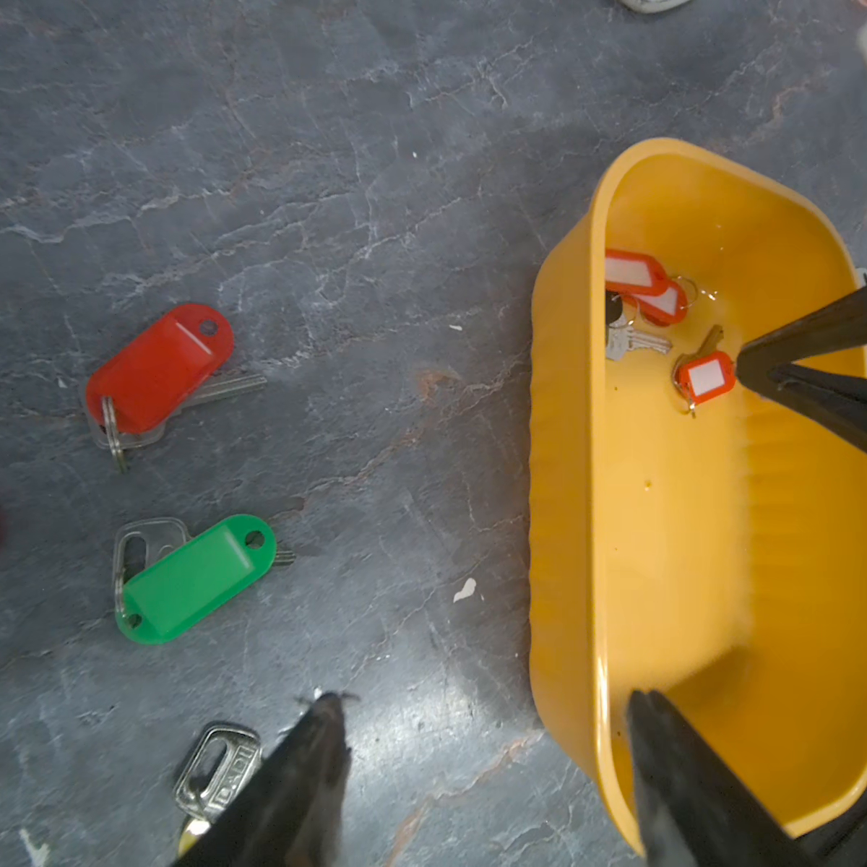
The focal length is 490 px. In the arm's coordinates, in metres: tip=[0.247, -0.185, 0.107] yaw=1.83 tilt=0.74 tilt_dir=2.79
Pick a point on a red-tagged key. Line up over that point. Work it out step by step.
Red-tagged key: at (152, 374)
Going straight down, the gripper lands at: (366, 609)
Offset right in the image ≈ -0.073 m
Offset up in the image ≈ 0.077 m
Image right, in the arm's axes = (cos(yaw), sin(yaw)) = (cos(1.83), sin(1.83)) = (-0.256, 0.967)
Image up, in the arm's axes = (-sin(yaw), cos(yaw)) = (-0.967, -0.256)
Move = offset right × image right + offset up × image up = -0.073 × (-0.256, 0.967) + 0.077 × (-0.967, -0.256) = (-0.056, -0.090) m
Target = tip + move = (0.247, -0.185) + (-0.056, -0.090) = (0.191, -0.275) m
Length of the move = √((-0.056)² + (-0.090)²) = 0.106 m
Already lined up (within 0.02 m)? 0.106 ≥ 0.02, so no
